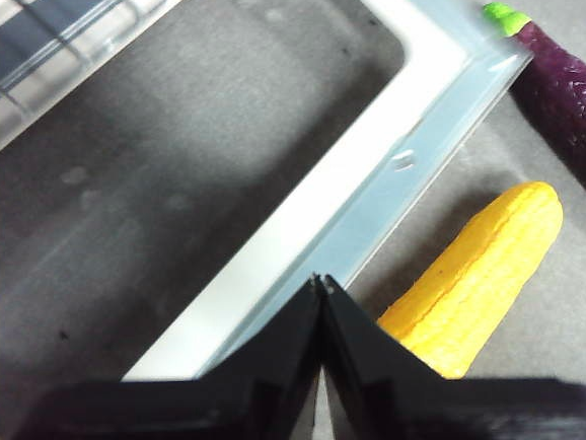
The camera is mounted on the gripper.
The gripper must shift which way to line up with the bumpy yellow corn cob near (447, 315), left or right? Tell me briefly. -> Right, judging by the image.
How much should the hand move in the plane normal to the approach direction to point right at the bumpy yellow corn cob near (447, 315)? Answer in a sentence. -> You'd move 2.1 in to the right and 1.9 in down.
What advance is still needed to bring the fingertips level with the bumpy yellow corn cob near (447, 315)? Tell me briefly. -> The bumpy yellow corn cob near (447, 315): 2.6 in.
